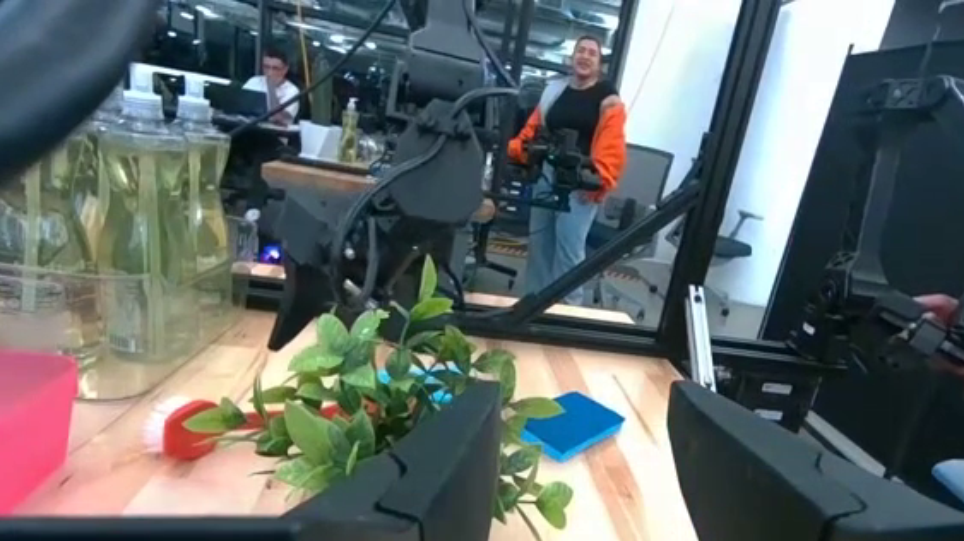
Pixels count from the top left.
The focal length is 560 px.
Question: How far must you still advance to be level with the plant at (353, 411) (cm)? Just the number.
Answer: 11.3

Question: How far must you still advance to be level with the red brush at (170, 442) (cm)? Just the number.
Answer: 21.7

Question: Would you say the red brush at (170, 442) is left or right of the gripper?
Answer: left

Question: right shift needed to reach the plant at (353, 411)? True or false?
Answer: false

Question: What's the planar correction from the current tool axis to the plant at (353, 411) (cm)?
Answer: left 9.0 / down 6.6

